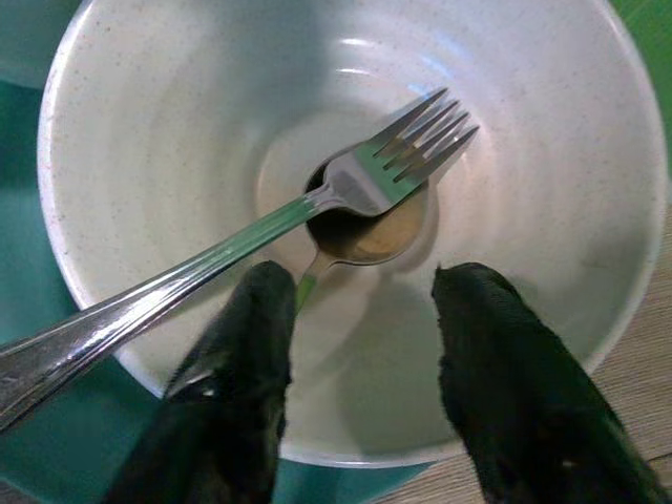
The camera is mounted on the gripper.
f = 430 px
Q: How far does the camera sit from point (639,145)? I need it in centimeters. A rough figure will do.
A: Approx. 12 cm.
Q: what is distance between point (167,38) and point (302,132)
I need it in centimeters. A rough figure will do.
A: Approx. 5 cm.
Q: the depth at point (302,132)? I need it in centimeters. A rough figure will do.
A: Approx. 16 cm.
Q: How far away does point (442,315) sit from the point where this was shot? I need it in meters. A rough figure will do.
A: Approx. 0.10 m.
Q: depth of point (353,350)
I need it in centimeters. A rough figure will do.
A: Approx. 13 cm.
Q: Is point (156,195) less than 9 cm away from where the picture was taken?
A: Nope.
